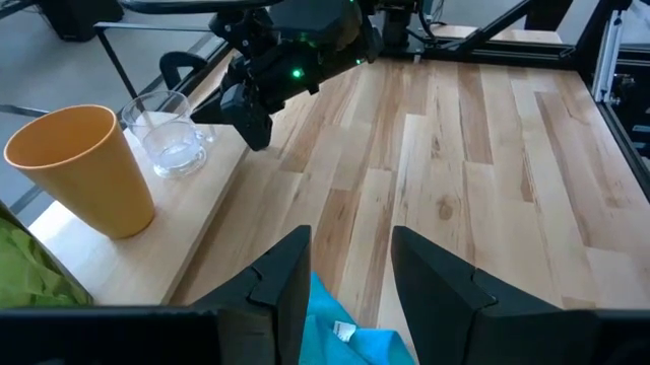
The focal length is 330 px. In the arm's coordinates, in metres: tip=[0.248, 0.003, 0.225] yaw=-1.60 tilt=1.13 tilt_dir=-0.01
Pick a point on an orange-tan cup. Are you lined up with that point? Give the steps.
Orange-tan cup: at (82, 138)
Spot straight below the gripper: below the image
Gap right in the image ~ -0.252 m
Gap up in the image ~ 0.190 m
Image right, in the arm's axes = (cos(yaw), sin(yaw)) = (cos(-1.60), sin(-1.60)) = (-0.029, -1.000)
Image up, in the arm's axes = (-sin(yaw), cos(yaw)) = (1.000, -0.029)
Move = gap right * image right + gap up * image up = -0.252 * (-0.029, -1.000) + 0.190 * (1.000, -0.029) = (0.197, 0.246) m
New position = tip + move = (0.248, 0.003) + (0.197, 0.246) = (0.445, 0.249) m
Distance to move = sqrt(0.197**2 + 0.246**2) = 0.315 m
Lined up (within 0.02 m)? 0.315 >= 0.02, so no
